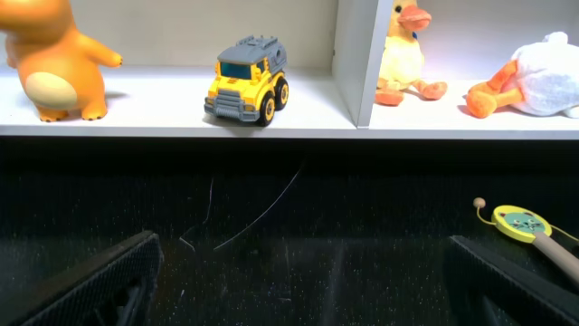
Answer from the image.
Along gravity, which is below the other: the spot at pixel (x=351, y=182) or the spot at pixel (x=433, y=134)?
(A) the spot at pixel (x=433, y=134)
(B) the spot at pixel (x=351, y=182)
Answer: (B)
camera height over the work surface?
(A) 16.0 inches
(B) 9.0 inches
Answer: (B)
